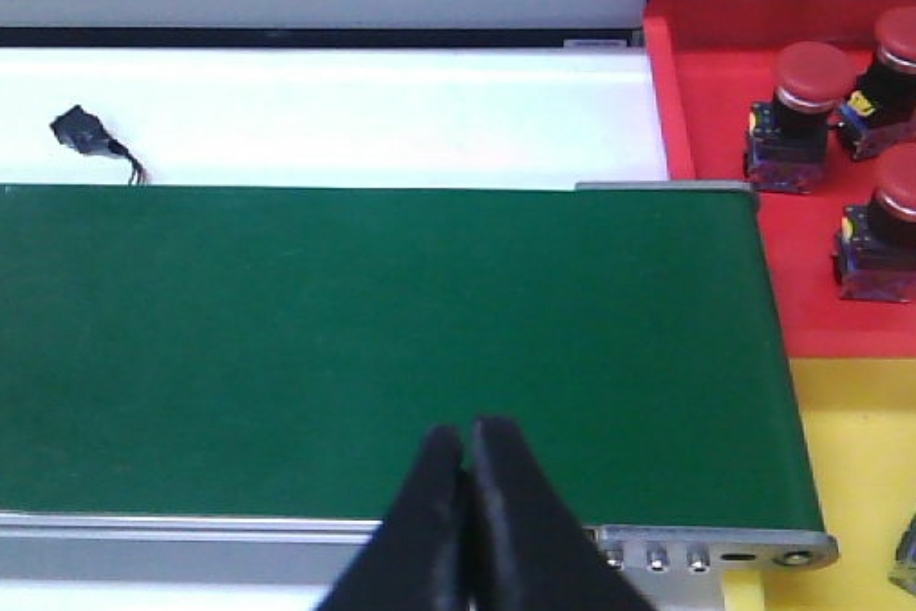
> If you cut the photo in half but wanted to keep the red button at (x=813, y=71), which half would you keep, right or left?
Right
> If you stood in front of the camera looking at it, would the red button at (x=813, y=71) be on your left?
Yes
